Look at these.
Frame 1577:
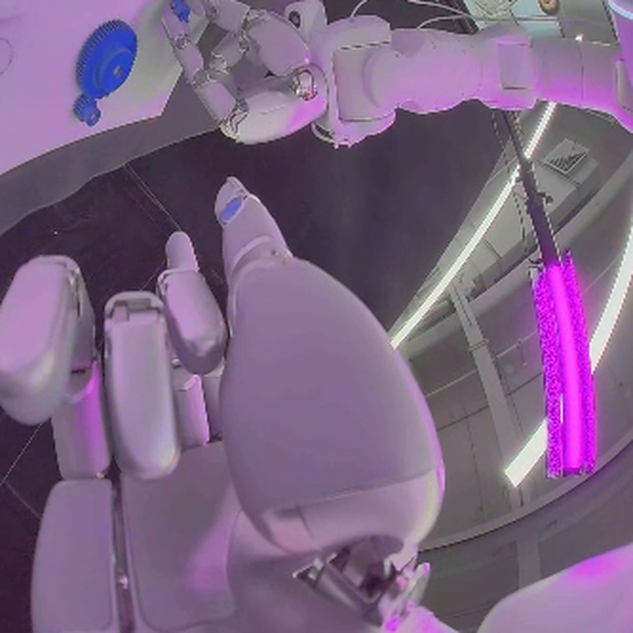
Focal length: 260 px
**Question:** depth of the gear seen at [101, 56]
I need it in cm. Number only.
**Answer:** 10.4

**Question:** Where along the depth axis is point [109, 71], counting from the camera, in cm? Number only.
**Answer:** 11.7

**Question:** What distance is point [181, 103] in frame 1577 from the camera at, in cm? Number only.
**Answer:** 31.0

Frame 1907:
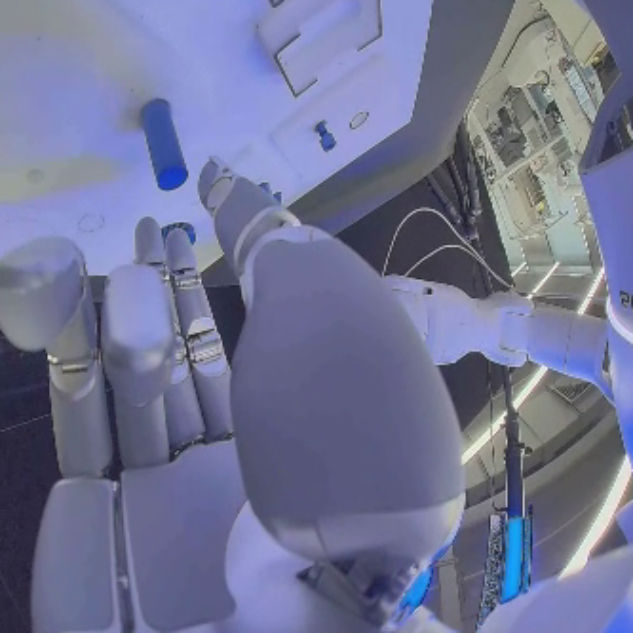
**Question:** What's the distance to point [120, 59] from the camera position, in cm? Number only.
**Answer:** 6.9

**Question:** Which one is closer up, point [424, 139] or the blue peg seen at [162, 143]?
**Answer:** blue peg seen at [162, 143]

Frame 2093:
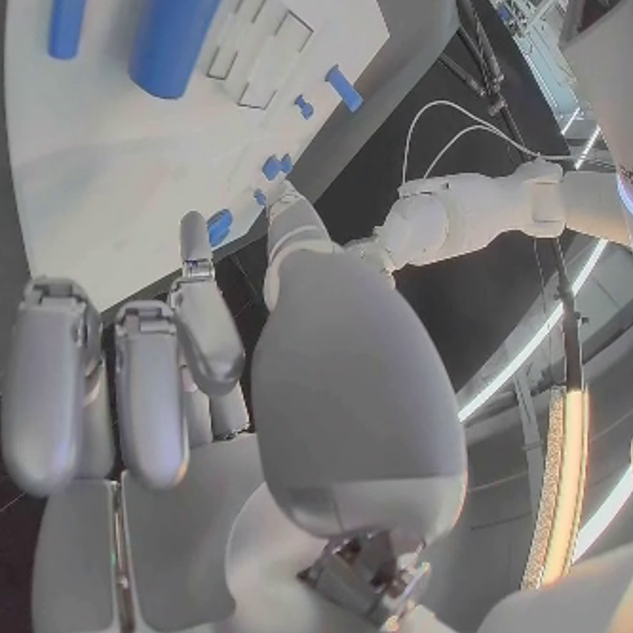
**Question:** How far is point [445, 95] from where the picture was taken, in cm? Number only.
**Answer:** 58.8

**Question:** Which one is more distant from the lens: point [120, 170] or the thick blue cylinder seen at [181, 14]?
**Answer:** point [120, 170]

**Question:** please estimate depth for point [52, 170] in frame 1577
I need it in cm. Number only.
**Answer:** 14.1

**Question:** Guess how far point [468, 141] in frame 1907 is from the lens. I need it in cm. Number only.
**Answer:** 58.8

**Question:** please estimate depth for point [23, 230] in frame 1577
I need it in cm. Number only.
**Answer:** 33.6

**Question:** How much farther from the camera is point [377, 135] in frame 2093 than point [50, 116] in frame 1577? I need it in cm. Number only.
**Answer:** 58.7

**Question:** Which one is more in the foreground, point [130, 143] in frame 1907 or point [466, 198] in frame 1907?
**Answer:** point [130, 143] in frame 1907

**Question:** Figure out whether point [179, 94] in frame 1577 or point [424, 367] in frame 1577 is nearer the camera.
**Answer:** point [179, 94] in frame 1577

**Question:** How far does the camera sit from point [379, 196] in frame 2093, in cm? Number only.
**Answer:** 75.9

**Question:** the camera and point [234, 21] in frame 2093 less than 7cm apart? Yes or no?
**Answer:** no

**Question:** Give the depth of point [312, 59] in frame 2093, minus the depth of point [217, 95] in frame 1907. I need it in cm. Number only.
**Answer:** 7.1

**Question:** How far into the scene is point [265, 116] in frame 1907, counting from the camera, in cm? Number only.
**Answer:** 16.8

